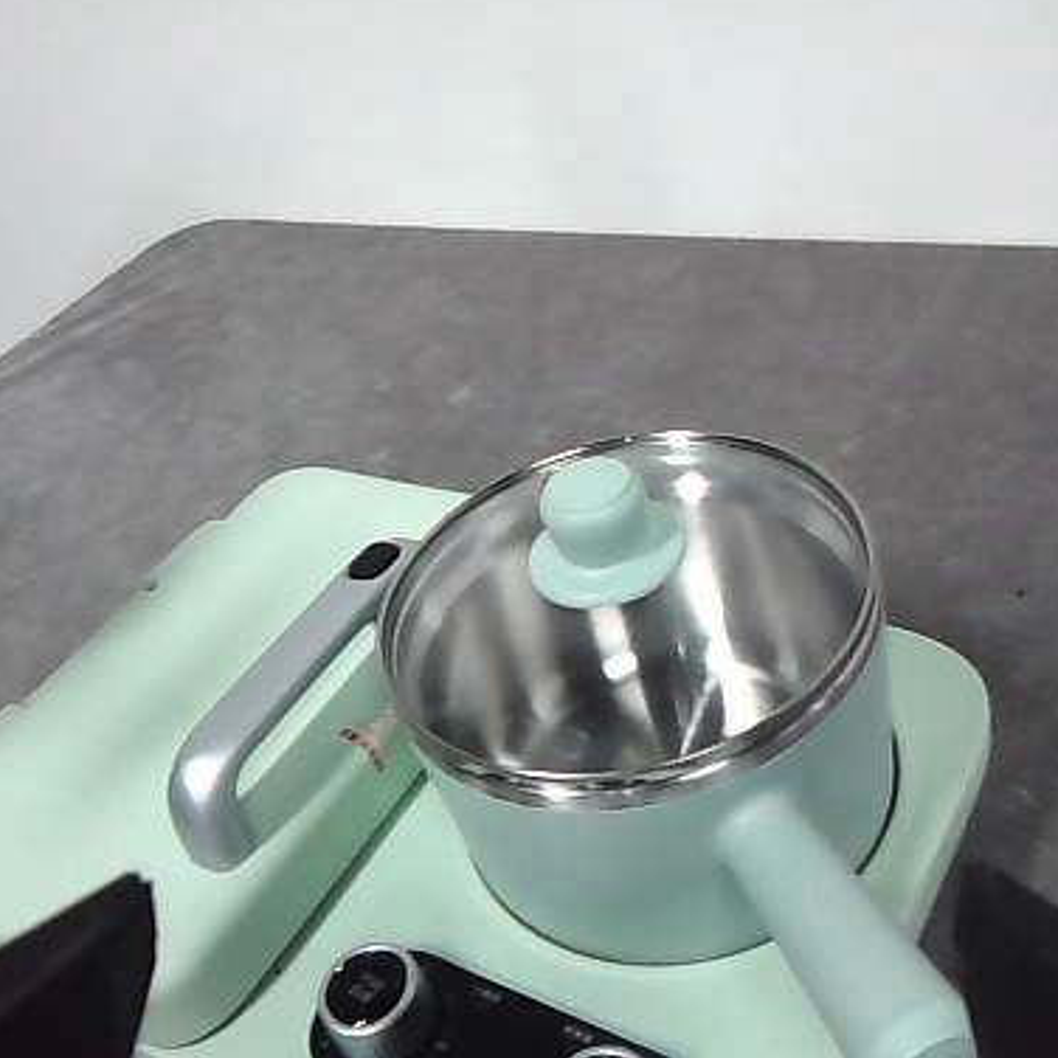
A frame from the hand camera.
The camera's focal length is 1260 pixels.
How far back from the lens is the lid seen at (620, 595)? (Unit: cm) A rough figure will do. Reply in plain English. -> Seen from the camera, the lid seen at (620, 595) lies at a depth of 36 centimeters.
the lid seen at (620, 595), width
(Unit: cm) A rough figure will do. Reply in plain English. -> The width across the lid seen at (620, 595) works out to 10 centimeters.
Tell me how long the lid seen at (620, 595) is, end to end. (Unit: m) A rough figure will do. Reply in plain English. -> Lengthwise, the lid seen at (620, 595) comes in at around 0.15 meters.
